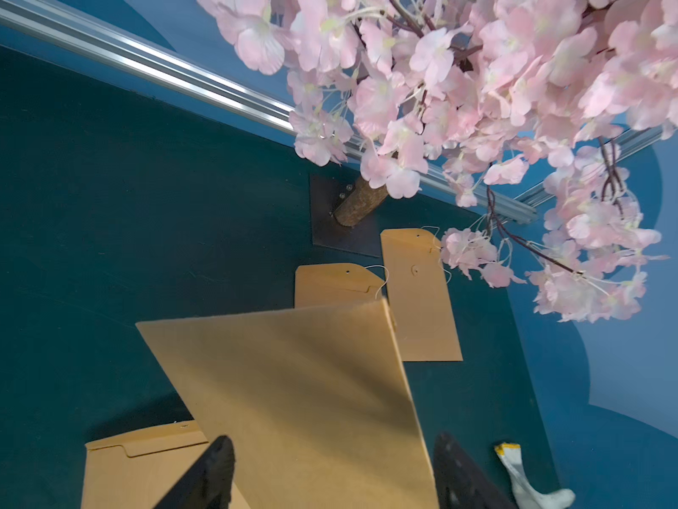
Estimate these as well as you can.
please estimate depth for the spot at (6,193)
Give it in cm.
Roughly 30.5 centimeters.
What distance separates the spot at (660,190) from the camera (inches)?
Roughly 22.3 inches.
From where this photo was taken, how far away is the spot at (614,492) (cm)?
Roughly 54.9 centimeters.
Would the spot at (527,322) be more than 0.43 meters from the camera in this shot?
Yes.
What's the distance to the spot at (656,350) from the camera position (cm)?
Roughly 53.9 centimeters.
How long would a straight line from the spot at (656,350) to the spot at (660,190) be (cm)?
Roughly 28.3 centimeters.
